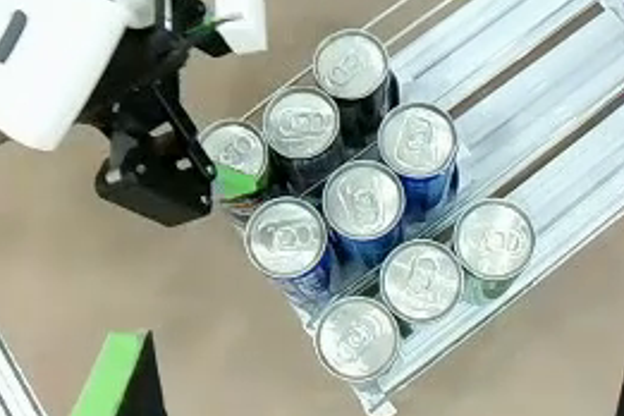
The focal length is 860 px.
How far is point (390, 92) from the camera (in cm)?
62.5
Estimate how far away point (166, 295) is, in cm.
66.2
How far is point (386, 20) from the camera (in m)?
0.728
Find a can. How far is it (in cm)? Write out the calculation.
Location: (364, 194)
Edges: (326, 215), (402, 215)
Size in pixels = 402 − 326 = 76 px
Actual size ≈ 4.7 cm
Distance = focal length × actual size ÷ size in pixels = 860 × 4.7 ÷ 76 = 53.2 cm
